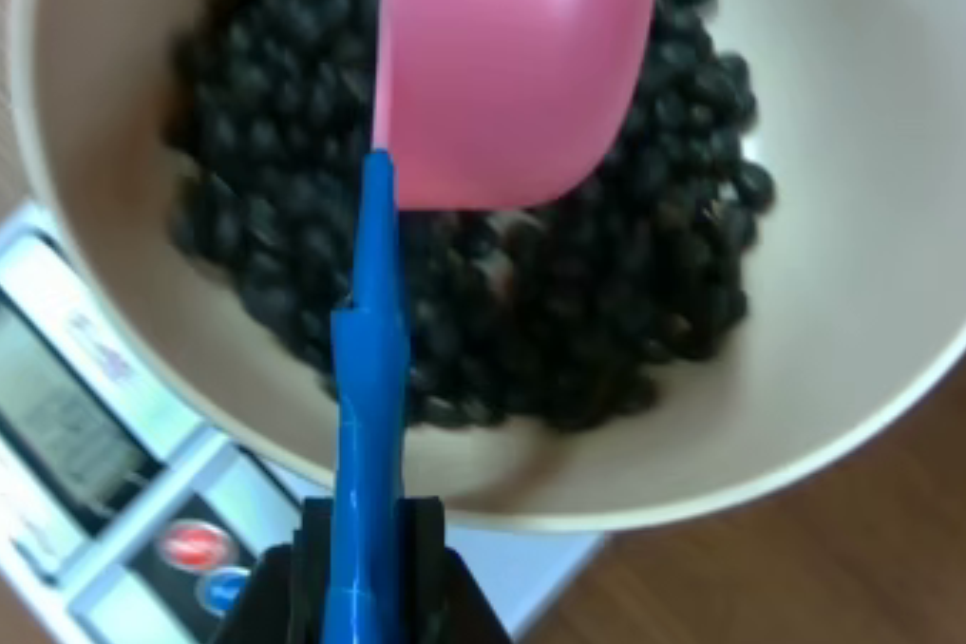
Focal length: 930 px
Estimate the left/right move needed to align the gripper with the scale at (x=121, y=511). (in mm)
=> 57 mm to the left or so.
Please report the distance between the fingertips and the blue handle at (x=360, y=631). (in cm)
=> About 2.4 cm.
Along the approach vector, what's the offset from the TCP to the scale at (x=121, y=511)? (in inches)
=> 3.8 in.
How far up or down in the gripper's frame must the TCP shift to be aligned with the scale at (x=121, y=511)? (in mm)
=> Move the gripper 71 mm down.
